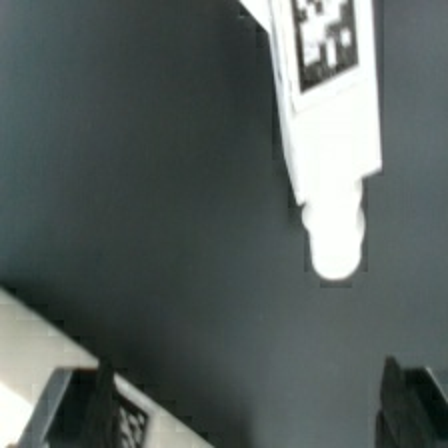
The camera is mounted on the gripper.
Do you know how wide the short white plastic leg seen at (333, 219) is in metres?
0.021 metres
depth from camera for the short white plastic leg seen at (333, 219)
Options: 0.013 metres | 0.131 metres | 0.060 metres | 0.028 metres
0.131 metres
